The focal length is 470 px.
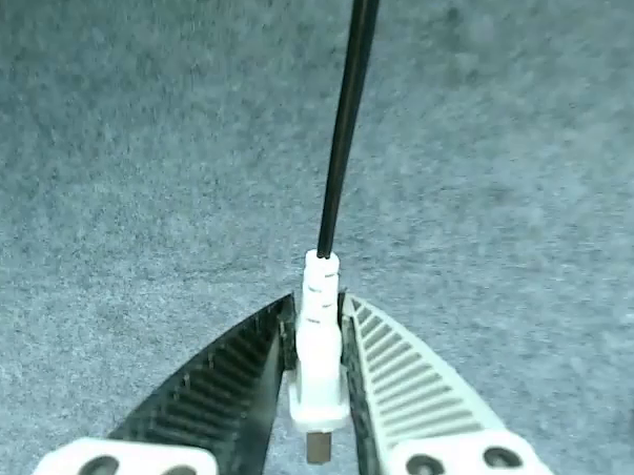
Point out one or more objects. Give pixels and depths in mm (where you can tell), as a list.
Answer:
- metal prong (320, 449)
- white two-prong plug (318, 358): 109 mm
- black cord (347, 128)

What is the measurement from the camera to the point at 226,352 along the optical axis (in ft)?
0.339

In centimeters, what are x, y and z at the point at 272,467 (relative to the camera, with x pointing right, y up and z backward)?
(-2.5, -13.1, -27.0)

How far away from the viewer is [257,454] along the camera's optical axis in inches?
3.65

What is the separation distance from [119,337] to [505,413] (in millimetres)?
215

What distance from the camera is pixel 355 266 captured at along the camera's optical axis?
0.808 feet

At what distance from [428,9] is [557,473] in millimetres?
245

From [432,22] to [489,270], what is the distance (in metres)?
0.122

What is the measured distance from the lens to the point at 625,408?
240 mm

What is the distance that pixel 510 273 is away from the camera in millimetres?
237

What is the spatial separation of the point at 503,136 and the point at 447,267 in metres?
0.069

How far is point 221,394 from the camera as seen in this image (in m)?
0.092

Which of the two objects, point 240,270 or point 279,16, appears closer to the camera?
point 279,16

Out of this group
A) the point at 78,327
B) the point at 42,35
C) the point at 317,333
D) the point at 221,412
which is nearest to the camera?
the point at 221,412

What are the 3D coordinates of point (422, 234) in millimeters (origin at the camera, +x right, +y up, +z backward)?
(53, 1, -239)

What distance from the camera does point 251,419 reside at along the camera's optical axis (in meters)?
0.089

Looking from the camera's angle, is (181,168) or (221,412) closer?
(221,412)

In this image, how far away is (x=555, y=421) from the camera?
0.806ft
